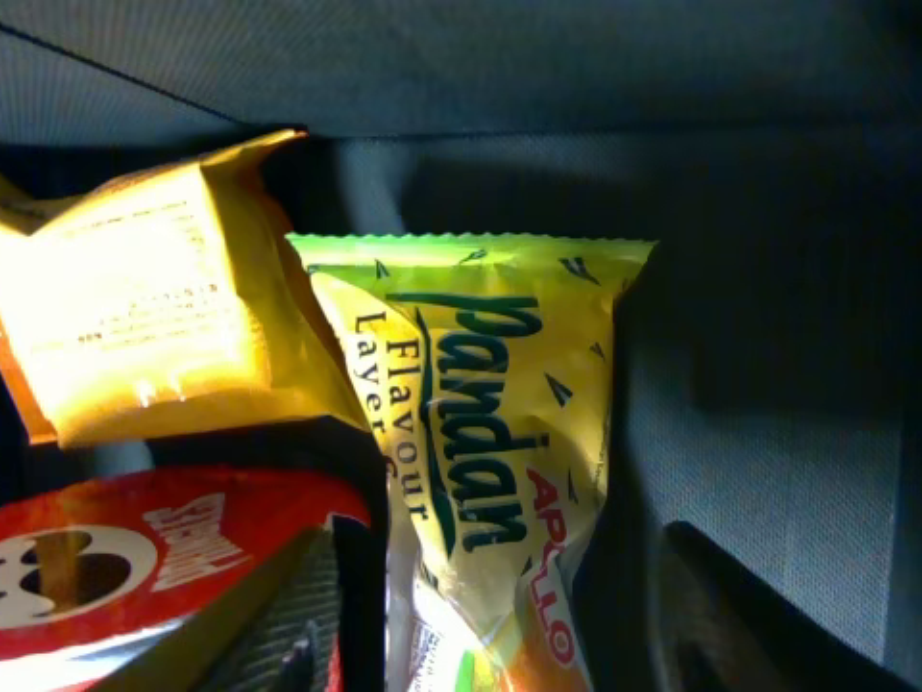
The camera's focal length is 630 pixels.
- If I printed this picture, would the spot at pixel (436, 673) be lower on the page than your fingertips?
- Yes.
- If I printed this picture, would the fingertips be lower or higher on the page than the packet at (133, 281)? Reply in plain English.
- In the picture, the fingertips appear lower than the packet at (133, 281).
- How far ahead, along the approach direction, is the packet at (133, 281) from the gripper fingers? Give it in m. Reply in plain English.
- 0.024 meters.
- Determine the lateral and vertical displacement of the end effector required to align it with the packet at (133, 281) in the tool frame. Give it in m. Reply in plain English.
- Correction is 0.058 meters left and 0.038 meters up.
